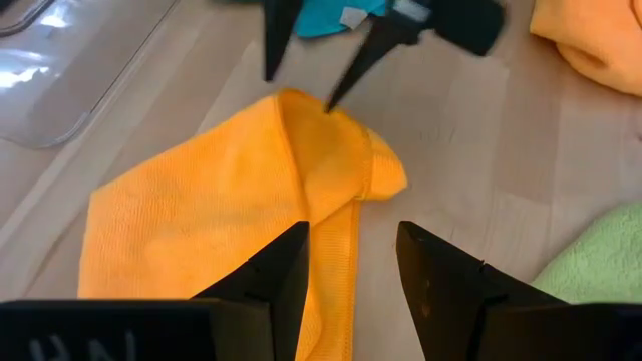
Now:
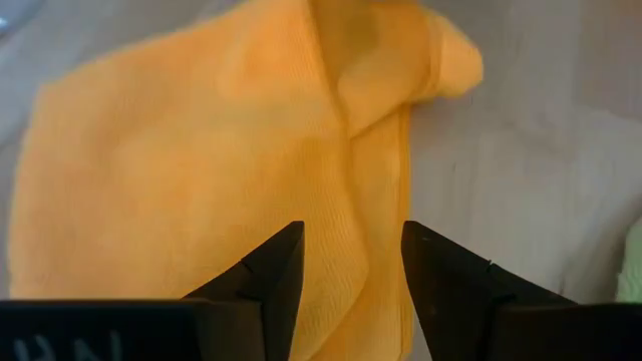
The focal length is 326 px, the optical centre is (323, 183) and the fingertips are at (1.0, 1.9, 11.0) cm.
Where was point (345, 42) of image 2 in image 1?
[310, 151]
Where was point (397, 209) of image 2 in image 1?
[347, 280]
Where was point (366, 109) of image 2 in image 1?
[325, 204]
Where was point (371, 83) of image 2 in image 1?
[328, 186]
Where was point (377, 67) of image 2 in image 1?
[332, 172]
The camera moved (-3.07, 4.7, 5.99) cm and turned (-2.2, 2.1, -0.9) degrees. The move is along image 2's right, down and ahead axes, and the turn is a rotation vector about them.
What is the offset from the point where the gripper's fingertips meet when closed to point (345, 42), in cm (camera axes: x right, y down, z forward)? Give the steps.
Match in image 1: (310, 151)
Lens distortion: small
Without the rotation = (310, 151) rotated by (2.2, -2.1, 0.9) degrees = (299, 138)
Shift in y = 138 − 42 = 96 px
Pixels from centre = 138 − 183 = -45 px
Depth = (focal length × move down − pixels from centre × move ahead) ÷ shift = (326 × 4.7 − (-45) × 5.99) ÷ 96 = (1532.2 − (-269.55)) ÷ 96 = 1801.75 ÷ 96 = 18.8 cm
Right of the camera = (x − centre x) × depth ÷ focal length = (345 − 323) × 18.8 ÷ 326 = 1.3 cm
Down from the camera = (y − centre y) × depth ÷ focal length = (42 − 183) × 18.8 ÷ 326 = -8.1 cm
From the fingertips = (right, down, depth) − fingertips = (1.3, -8.1, 18.8) − (1.0, 1.9, 11.0) = (0.3, -10.0, 7.8) cm
Between the fingers? no
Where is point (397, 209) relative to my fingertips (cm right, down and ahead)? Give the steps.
Match in image 1: (347, 280)
Lens distortion: small
Without the rotation = (347, 280) rotated by (2.2, -2.1, 0.9) degrees = (333, 267)
Shift in x = 333 − 397 = -64 px
Pixels from centre = 333 − 323 = 10 px
Depth = (focal length × move right − pixels from centre × move ahead) ÷ shift = (326 × (-3.07) − 10 × 5.99) ÷ (-64) = (-1000.82 − 59.9) ÷ (-64) = -1060.72 ÷ (-64) = 16.6 cm
Right of the camera = (x − centre x) × depth ÷ focal length = (397 − 323) × 16.6 ÷ 326 = 3.8 cm
Down from the camera = (y − centre y) × depth ÷ focal length = (209 − 183) × 16.6 ÷ 326 = 1.3 cm
From the fingertips = (right, down, depth) − fingertips = (3.8, 1.3, 16.6) − (1.0, 1.9, 11.0) = (2.8, -0.6, 5.6) cm
Between the fingers? no
